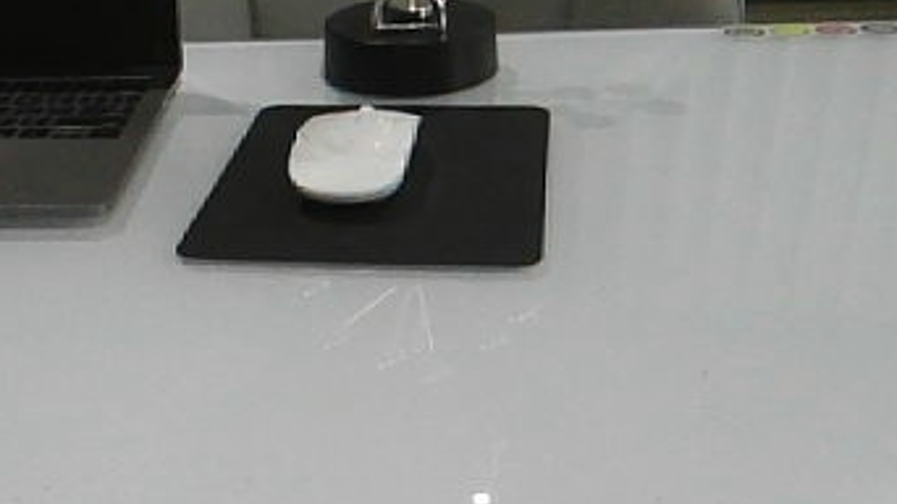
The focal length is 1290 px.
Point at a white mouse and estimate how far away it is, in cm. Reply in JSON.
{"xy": [355, 156], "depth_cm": 61.9}
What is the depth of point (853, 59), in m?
0.77
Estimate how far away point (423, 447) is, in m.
0.44
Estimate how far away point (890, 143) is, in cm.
65.7
